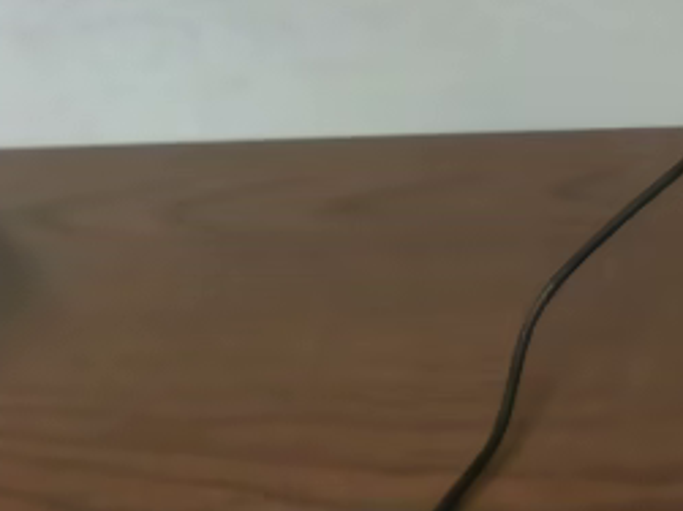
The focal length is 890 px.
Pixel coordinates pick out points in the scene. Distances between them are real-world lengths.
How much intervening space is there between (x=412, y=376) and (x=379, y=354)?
24 mm

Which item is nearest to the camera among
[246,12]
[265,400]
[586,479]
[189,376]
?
[586,479]

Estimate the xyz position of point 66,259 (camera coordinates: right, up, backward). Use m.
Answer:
(-0.150, -0.003, -0.536)

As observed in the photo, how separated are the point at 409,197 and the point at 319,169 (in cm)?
7.9

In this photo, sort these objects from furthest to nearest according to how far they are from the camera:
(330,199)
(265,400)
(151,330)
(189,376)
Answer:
(330,199) > (151,330) > (189,376) > (265,400)

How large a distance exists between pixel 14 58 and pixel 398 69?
0.266m

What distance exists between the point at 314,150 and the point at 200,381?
0.835 ft

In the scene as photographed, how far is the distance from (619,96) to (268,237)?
0.844ft

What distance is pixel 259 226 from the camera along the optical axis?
541 mm

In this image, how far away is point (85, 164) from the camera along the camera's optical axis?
2.163ft

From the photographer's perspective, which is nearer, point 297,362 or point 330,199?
point 297,362

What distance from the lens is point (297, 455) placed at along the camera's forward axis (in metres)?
0.362

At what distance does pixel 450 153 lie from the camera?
0.597m

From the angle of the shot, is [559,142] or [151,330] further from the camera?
[559,142]

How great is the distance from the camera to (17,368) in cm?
44.9

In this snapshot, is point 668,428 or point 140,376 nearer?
point 668,428

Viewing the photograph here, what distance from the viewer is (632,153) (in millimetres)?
560

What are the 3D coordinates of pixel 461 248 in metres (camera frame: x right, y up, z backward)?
(0.067, 0.004, -0.486)

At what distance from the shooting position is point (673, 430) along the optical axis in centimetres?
33.5

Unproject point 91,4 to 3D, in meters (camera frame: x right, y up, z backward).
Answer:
(-0.161, 0.167, -0.630)

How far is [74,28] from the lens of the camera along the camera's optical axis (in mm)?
642

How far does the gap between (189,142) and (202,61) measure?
63 millimetres

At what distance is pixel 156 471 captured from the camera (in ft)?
1.210
